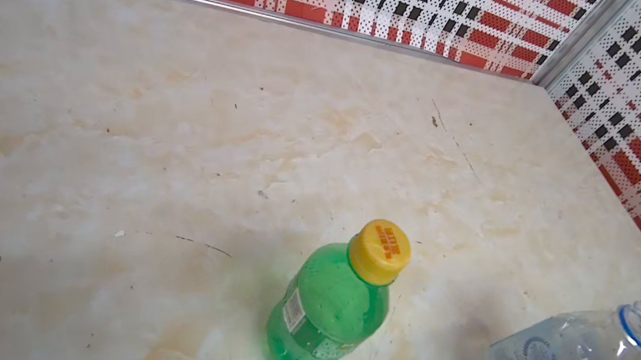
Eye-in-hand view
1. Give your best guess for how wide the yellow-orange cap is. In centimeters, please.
about 2.8 cm
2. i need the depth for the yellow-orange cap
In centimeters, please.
about 20.4 cm
